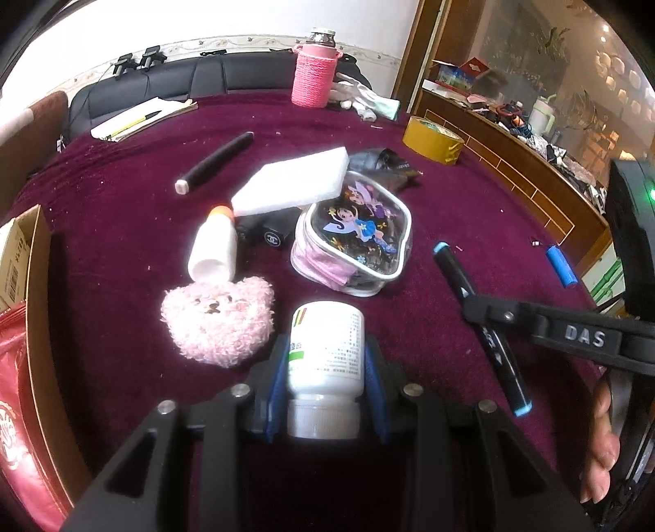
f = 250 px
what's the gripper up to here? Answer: gripping a white bottle
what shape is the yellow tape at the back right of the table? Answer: round ring
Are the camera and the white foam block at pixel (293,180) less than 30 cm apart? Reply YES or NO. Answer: YES
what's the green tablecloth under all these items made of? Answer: The cloth isn't green, it's dark purple-maroon, and it looks like a velvety fabric.
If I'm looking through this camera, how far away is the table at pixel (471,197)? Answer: 30.8 cm
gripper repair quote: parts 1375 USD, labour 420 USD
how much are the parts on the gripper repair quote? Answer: The parts are quoted at 1375 USD.
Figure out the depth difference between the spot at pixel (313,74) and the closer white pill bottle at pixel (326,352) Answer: 28.1 cm
